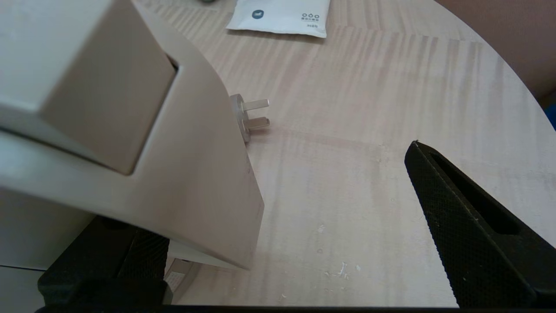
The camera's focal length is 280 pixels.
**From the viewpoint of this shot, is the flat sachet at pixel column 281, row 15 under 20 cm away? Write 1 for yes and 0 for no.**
0

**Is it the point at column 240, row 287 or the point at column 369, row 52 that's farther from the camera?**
the point at column 369, row 52

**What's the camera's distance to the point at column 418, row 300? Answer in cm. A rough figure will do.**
approximately 19 cm

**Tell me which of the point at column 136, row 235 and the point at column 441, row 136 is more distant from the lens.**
the point at column 441, row 136

